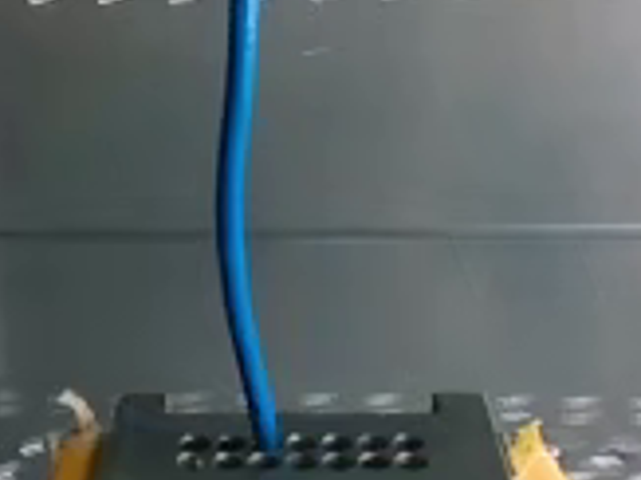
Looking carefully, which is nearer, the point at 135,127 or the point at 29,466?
the point at 135,127

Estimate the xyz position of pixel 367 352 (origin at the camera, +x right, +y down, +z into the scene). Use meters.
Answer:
(0.014, 0.034, 0.358)

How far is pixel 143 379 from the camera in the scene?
36.5cm

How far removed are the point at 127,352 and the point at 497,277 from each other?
4.52 inches

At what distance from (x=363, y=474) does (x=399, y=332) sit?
0.241 meters

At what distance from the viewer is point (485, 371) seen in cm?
35.8

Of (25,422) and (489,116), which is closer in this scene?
(489,116)

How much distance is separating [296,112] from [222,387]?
0.089 m

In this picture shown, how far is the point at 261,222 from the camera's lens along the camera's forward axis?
350mm

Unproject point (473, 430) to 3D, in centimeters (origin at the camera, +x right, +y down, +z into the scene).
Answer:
(1.6, 2.0, 12.3)

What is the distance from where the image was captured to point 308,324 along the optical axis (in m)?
0.357

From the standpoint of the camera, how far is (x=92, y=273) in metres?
0.357

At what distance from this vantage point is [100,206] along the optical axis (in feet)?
1.154

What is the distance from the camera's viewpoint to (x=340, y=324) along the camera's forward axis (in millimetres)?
357

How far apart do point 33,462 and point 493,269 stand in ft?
0.518

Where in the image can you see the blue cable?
(233,100)

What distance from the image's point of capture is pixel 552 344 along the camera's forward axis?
1.162 ft
